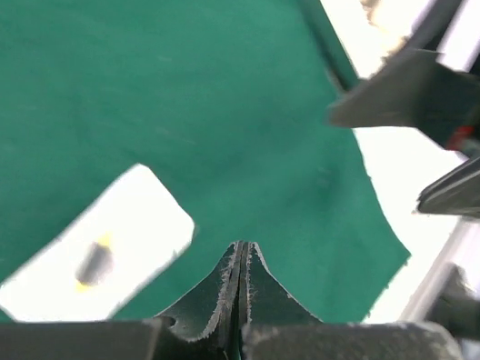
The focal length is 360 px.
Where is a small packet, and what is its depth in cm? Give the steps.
Position in the image: (134, 229)
Endpoints: (65, 230), (129, 300)
Apparent span = √((129 − 65)² + (300 − 230)²) = 95 px
True span ≈ 6.7 cm
Depth = focal length × true span / apparent span = 360 × 6.7 / 95 = 25.4 cm
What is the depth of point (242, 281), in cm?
9.9
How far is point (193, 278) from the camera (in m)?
0.295
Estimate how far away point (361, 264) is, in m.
0.442
